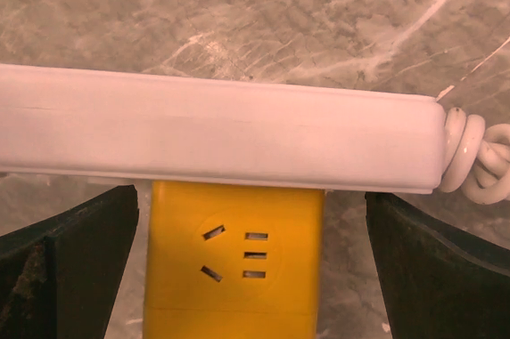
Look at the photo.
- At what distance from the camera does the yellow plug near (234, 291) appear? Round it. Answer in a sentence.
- The depth is 0.13 meters.
